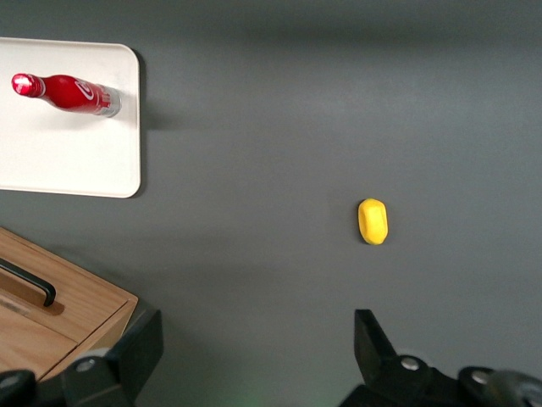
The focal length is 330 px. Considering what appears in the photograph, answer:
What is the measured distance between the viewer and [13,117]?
23.30 inches

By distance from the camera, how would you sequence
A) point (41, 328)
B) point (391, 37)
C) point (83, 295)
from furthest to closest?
1. point (83, 295)
2. point (391, 37)
3. point (41, 328)

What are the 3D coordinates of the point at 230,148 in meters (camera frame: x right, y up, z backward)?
(-0.079, 0.098, -0.584)

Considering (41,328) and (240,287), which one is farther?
(240,287)

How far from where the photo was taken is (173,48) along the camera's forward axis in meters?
0.557

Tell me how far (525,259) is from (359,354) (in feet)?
2.102

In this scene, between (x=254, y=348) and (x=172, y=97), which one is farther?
(x=254, y=348)

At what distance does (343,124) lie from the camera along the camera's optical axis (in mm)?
568

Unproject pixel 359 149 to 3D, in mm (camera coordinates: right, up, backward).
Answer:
(149, 95, -575)

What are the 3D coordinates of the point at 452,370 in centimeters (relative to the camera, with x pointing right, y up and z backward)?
(35.5, -33.4, -64.6)

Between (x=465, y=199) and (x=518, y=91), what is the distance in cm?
19.8

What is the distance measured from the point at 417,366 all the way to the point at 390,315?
1.941 feet

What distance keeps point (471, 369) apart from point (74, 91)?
0.542 metres

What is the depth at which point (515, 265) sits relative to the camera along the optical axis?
601mm

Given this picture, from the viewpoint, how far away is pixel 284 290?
629mm

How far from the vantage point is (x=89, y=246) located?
631 mm

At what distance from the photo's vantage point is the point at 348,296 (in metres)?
0.625

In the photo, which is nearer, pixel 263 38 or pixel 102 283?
pixel 263 38

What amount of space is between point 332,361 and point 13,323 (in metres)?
0.544

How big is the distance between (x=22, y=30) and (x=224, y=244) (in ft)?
1.689

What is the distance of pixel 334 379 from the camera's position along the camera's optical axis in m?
0.660

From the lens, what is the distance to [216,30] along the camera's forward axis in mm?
549

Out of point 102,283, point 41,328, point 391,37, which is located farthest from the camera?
point 102,283
